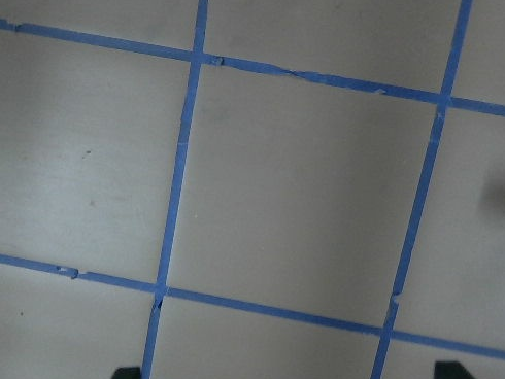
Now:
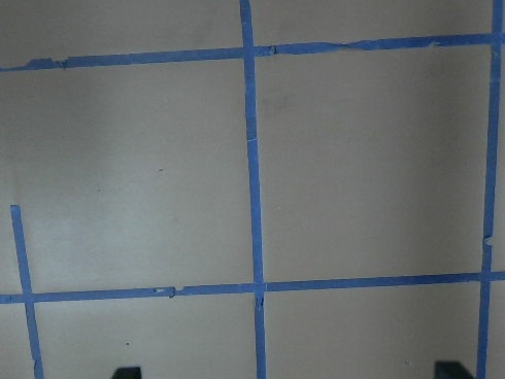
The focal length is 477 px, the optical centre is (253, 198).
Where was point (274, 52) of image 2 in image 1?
[221, 63]
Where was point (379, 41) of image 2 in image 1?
[327, 76]
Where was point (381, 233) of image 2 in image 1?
[291, 265]
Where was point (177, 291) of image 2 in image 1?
[80, 274]
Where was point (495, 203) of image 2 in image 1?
[409, 262]
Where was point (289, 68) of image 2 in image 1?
[232, 82]
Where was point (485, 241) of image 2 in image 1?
[393, 298]
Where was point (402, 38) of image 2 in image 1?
[350, 78]
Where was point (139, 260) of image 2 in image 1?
[49, 234]
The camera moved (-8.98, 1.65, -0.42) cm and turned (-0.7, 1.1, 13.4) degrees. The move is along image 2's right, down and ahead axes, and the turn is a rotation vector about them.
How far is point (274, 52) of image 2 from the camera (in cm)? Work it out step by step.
In image 1: (221, 63)
Lens distortion: small
With the camera's turn undone = (221, 63) rotated by (0.7, -1.1, -13.4) degrees = (180, 69)
Parallax in x = 180 - 274 = -94 px
Pixels from centre = 180 - 253 = -73 px
Depth = (focal length * move right - pixels from centre * move ahead) / parallax = (477 * (-8.98) - (-73) * (-0.42)) / (-94) = (-4283.46 - 30.66) / (-94) = -4314.12 / (-94) = 45.9 cm
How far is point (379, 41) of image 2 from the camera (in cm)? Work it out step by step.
In image 1: (327, 76)
Lens distortion: small
With the camera's turn undone = (327, 76) rotated by (0.7, -1.1, -13.4) degrees = (287, 57)
Parallax in x = 287 - 379 = -92 px
Pixels from centre = 287 - 253 = 34 px
Depth = (focal length * move right - pixels from centre * move ahead) / parallax = (477 * (-8.98) - 34 * (-0.42)) / (-92) = (-4283.46 - (-14.28)) / (-92) = -4269.18 / (-92) = 46.4 cm
